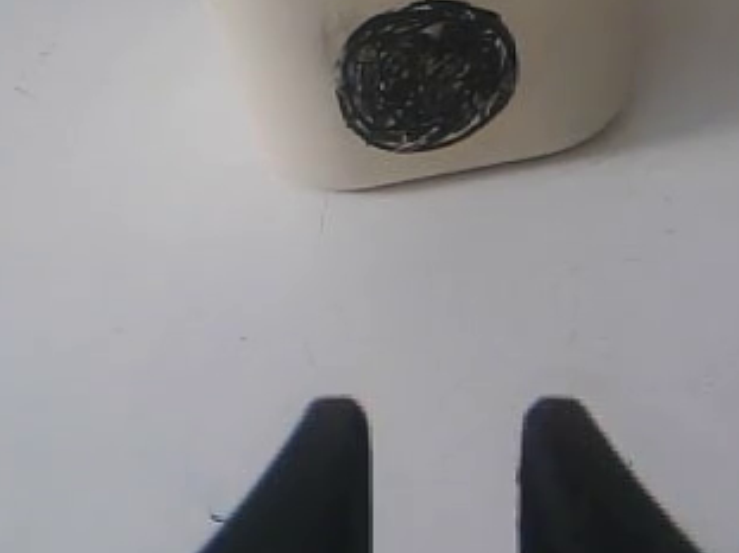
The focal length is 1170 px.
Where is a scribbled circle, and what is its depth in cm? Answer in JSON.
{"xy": [428, 67], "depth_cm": 43.1}
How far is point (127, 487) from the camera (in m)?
0.358
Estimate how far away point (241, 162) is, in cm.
50.9
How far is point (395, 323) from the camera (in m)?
0.406
